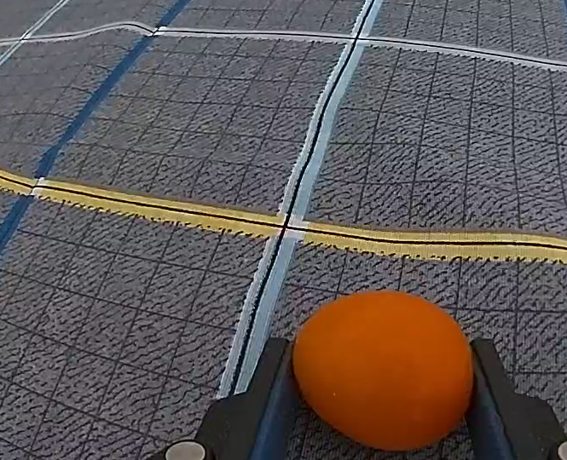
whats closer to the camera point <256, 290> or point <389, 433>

Point <389, 433>

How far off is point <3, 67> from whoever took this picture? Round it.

0.26 meters

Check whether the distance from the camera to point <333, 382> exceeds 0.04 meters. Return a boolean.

True

